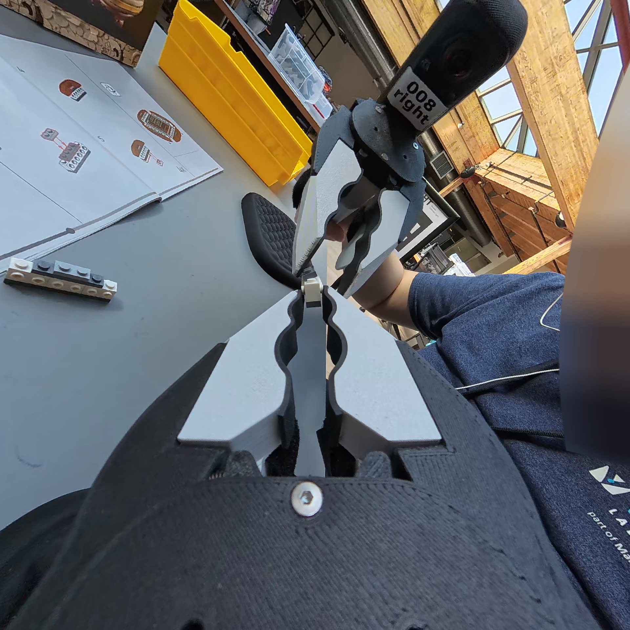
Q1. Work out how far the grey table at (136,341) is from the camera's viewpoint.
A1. Approximately 181 mm.

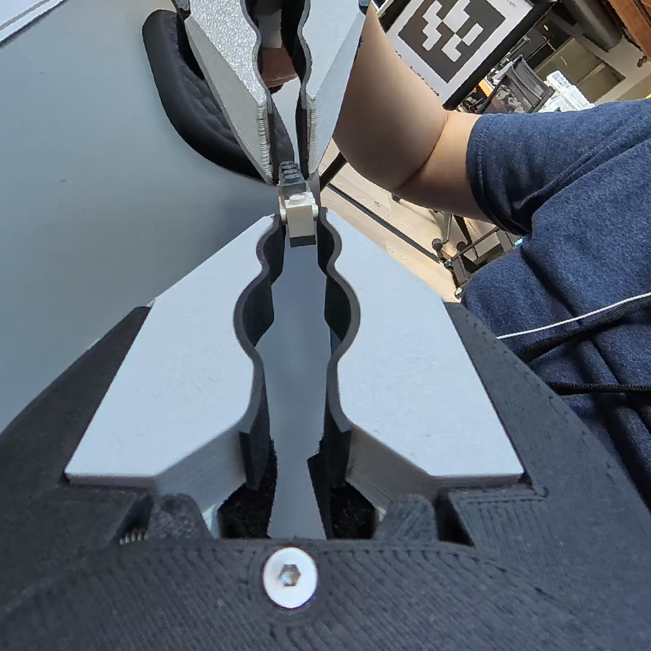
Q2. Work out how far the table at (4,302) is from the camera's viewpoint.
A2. Approximately 183 mm.

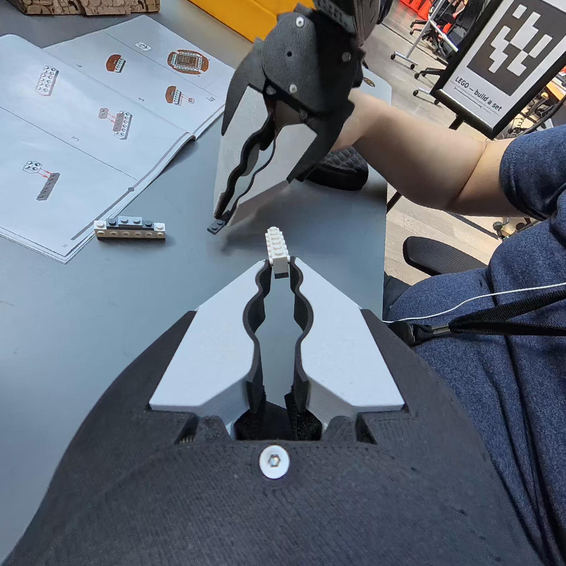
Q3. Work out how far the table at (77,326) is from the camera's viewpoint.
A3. Approximately 166 mm.

